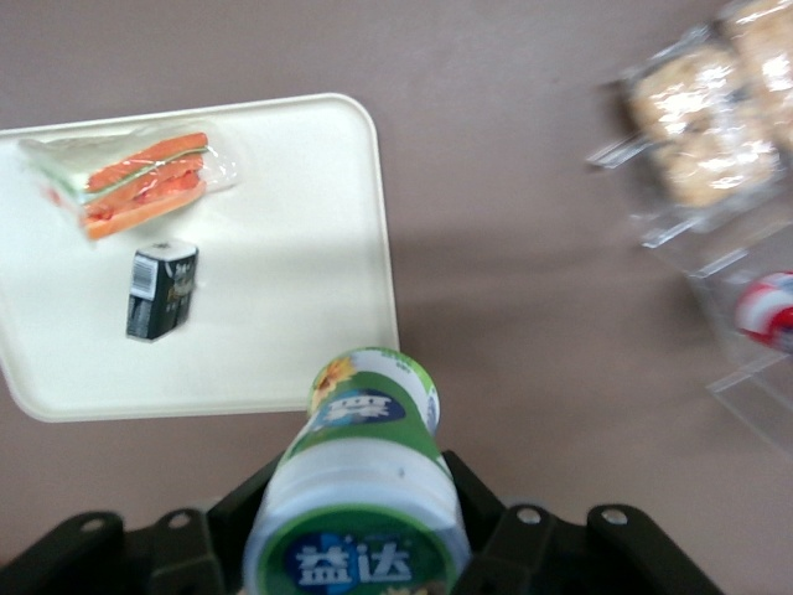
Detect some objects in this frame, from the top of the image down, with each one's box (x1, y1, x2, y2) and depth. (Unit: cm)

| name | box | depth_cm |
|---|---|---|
| white tray | [0, 94, 398, 421] | 41.4 |
| wrapped sandwich | [20, 126, 217, 239] | 31.8 |
| small black box | [126, 239, 198, 341] | 37.1 |
| red white can | [735, 271, 793, 353] | 28.8 |

